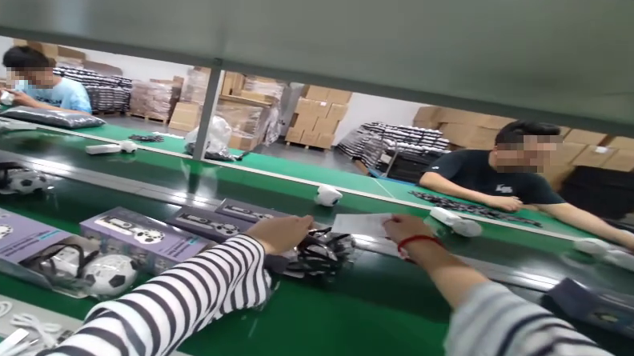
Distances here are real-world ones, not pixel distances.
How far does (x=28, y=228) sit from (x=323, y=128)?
554.3 cm

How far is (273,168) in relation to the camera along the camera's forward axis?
4.234 ft

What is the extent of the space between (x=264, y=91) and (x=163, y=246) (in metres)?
5.238

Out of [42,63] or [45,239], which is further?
[42,63]

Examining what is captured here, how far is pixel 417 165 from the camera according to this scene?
3.955 m

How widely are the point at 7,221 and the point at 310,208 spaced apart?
72.6 centimetres

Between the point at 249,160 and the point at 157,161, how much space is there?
42.6 centimetres

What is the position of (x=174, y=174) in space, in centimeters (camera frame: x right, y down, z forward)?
(-62.2, -2.2, 99.6)

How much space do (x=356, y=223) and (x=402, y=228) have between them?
0.090 m

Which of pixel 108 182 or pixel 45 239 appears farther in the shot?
pixel 108 182

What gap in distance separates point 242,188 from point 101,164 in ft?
1.912

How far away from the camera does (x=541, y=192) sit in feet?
5.510

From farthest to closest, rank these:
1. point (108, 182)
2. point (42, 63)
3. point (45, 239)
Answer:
point (42, 63), point (108, 182), point (45, 239)

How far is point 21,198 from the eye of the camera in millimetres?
407

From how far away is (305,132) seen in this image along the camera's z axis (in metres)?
5.424

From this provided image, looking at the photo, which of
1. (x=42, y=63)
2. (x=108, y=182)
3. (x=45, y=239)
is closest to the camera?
(x=45, y=239)

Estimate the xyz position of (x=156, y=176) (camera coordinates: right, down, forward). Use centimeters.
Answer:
(-66.6, -0.5, 92.6)

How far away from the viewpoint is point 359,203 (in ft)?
3.138

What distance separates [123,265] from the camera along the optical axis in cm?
28.6

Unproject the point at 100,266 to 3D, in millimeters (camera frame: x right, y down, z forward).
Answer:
(-274, 155, 266)

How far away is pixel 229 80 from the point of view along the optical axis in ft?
12.534

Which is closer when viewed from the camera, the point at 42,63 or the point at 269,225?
the point at 269,225

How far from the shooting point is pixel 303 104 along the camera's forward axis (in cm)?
518.0
